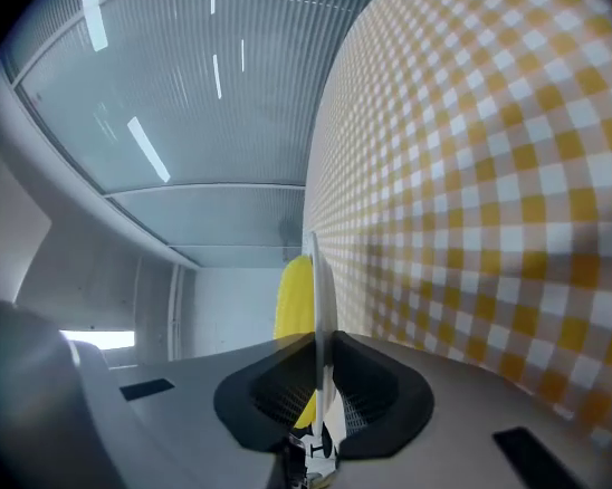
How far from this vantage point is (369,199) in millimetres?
154

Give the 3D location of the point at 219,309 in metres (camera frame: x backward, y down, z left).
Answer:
(-2.606, 1.072, 1.464)

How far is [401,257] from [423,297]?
1.25 inches

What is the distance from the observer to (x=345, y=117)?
222 mm

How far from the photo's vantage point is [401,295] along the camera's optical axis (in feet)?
0.331

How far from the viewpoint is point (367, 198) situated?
0.515 feet

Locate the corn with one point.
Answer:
(292, 300)

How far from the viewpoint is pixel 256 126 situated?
25.46 inches

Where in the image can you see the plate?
[317, 288]

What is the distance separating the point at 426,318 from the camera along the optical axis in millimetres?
77

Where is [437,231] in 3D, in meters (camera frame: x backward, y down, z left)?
(-0.073, -0.007, -0.068)

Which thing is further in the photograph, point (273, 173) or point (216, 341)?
point (216, 341)

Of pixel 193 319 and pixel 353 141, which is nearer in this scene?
pixel 353 141

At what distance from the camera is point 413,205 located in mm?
92

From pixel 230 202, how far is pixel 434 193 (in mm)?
1265

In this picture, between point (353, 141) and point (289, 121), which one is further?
point (289, 121)

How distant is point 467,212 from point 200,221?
65.07 inches

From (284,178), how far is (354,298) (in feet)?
3.000

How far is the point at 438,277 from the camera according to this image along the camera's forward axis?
7.1cm
